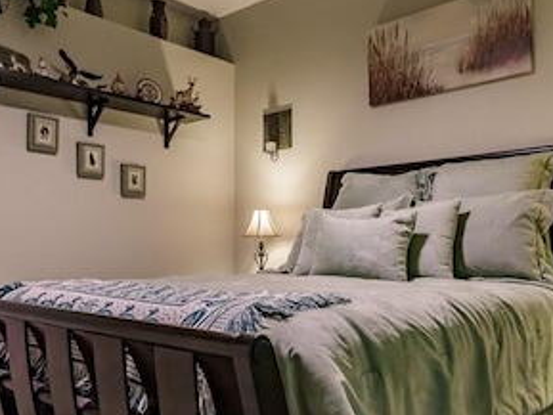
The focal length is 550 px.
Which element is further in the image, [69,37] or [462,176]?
[69,37]

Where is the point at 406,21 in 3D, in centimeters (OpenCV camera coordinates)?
(80, -112, 348)

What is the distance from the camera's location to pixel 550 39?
2.92 metres

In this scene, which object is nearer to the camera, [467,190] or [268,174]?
[467,190]

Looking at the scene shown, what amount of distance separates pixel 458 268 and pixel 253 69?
2.62 metres

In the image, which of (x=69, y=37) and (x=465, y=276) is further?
(x=69, y=37)

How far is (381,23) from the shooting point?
3.63 m

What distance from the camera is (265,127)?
432 cm

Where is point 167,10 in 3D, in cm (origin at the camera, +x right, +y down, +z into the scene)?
(-83, -149, 442)

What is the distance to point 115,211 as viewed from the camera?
375 cm

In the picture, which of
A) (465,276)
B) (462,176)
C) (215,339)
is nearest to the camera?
(215,339)

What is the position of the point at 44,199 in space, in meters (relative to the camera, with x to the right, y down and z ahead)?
(-1.40, -0.04, 3.39)

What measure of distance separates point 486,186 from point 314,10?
2.01 metres

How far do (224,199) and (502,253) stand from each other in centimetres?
258

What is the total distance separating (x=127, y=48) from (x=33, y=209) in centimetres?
131

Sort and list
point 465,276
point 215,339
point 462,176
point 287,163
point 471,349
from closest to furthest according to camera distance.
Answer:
point 215,339
point 471,349
point 465,276
point 462,176
point 287,163

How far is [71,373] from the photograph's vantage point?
1.32m

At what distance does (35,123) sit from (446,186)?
94.3 inches

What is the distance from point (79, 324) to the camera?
1.25 metres

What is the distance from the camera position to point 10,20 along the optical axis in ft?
10.9

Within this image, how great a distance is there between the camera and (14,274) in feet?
10.5

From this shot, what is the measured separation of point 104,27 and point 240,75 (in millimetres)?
1145

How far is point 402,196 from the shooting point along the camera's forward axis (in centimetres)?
301
